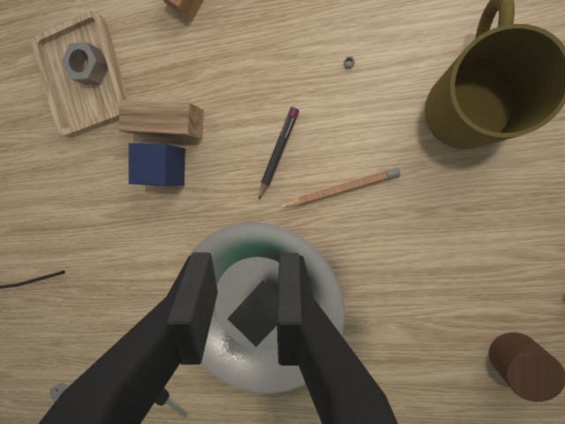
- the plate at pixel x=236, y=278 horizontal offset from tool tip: Left by 4.4 cm
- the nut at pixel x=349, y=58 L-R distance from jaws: Right by 7.2 cm
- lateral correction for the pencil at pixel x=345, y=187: Right
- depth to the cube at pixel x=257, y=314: 32.2 cm
